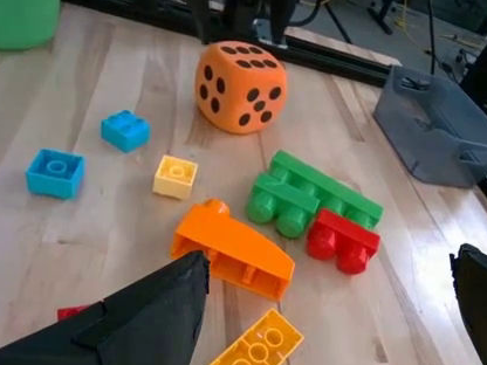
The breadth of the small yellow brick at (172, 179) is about 3 cm.
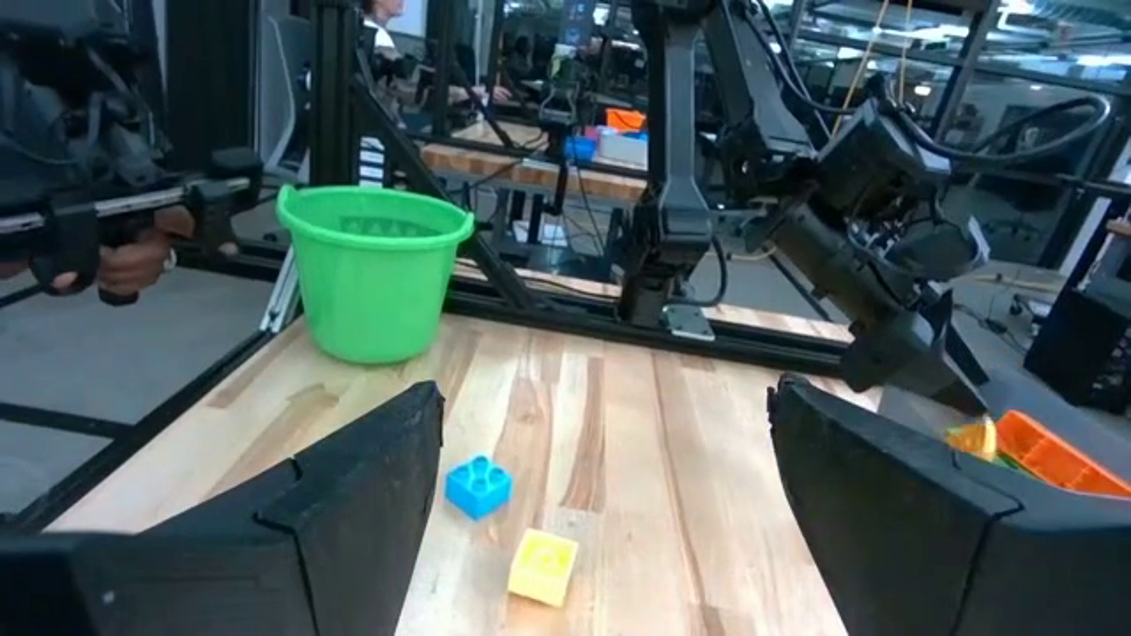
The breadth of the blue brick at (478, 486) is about 4 cm.
